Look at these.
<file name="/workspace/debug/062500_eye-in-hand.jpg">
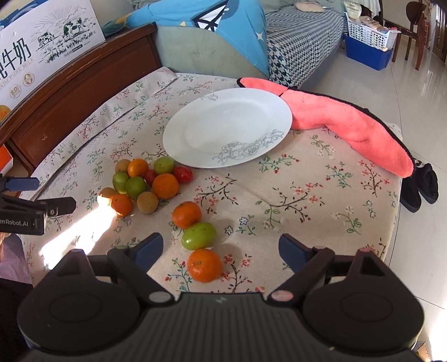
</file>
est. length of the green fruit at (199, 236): 37 millimeters.
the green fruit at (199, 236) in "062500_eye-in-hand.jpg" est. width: 25 millimeters.
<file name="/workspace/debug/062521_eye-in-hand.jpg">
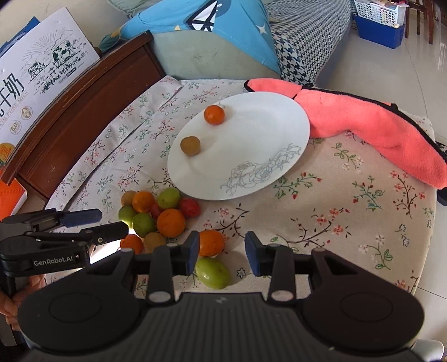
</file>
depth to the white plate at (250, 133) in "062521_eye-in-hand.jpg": 282 millimeters.
